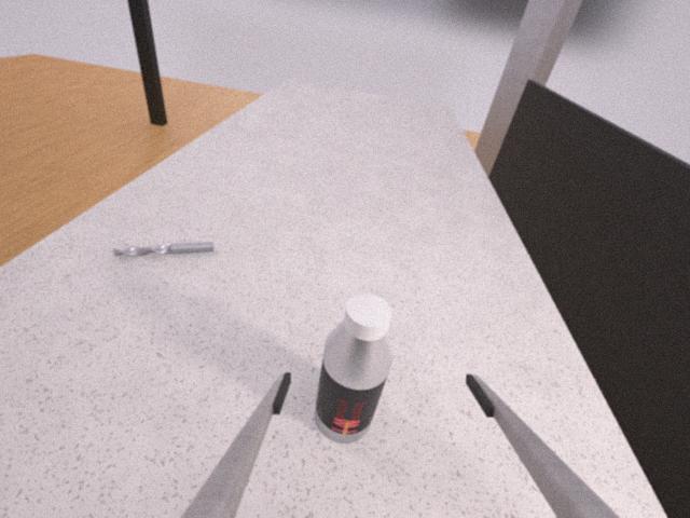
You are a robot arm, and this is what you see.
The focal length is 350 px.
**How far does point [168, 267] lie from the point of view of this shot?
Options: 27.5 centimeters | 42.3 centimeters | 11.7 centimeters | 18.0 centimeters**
42.3 centimeters

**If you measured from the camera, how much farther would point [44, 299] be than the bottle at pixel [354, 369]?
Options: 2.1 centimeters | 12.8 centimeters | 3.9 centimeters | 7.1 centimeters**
12.8 centimeters

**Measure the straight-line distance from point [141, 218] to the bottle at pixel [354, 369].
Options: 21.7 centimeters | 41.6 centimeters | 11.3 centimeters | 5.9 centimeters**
41.6 centimeters

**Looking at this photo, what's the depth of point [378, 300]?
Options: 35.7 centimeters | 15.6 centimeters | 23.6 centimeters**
23.6 centimeters

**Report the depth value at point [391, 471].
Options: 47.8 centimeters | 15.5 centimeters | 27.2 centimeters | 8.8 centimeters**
27.2 centimeters

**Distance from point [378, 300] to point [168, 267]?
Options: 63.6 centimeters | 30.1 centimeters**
30.1 centimeters

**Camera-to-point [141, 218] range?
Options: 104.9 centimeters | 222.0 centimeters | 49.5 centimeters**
49.5 centimeters

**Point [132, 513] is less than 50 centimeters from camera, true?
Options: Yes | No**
Yes

